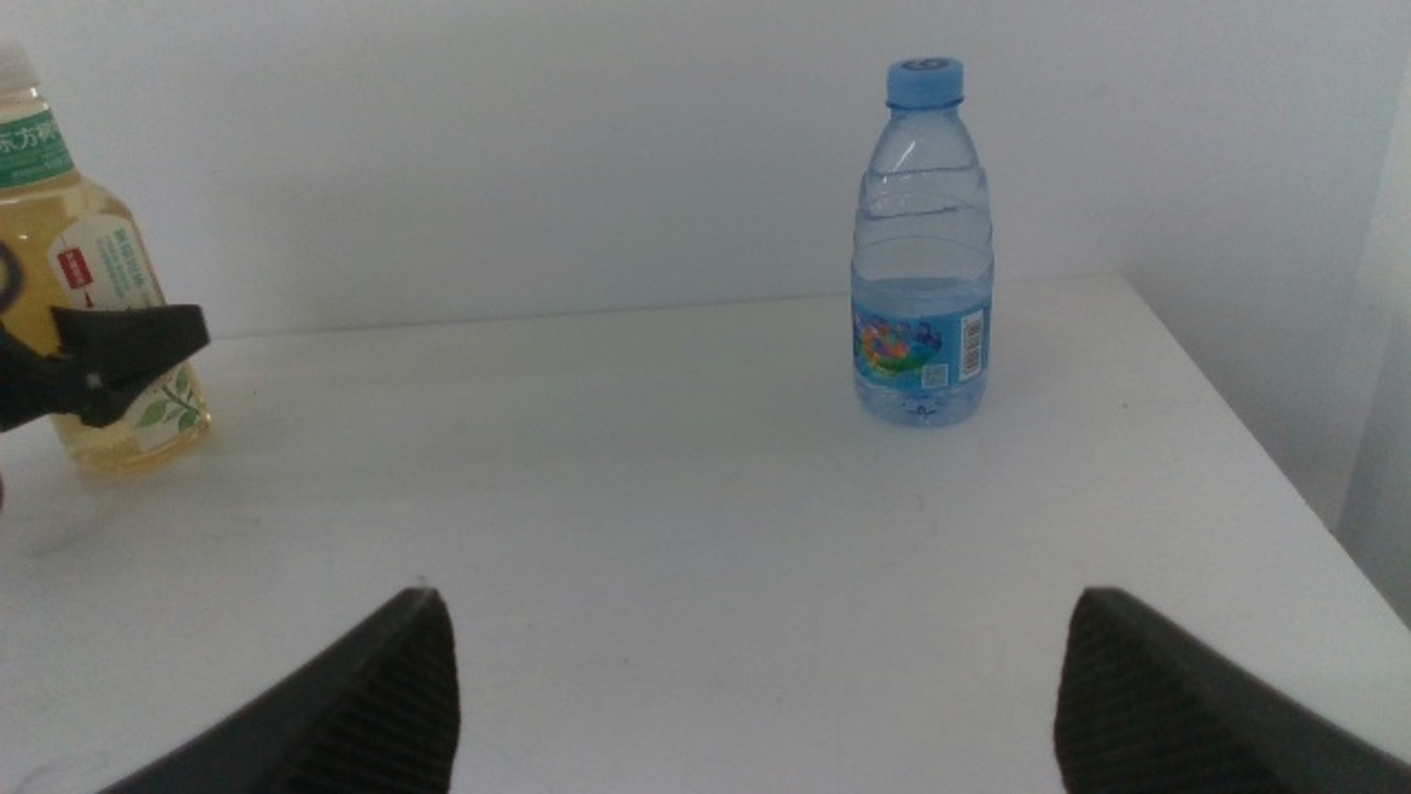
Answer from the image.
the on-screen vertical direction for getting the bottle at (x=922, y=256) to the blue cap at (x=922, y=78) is up
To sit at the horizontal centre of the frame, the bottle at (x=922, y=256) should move left.
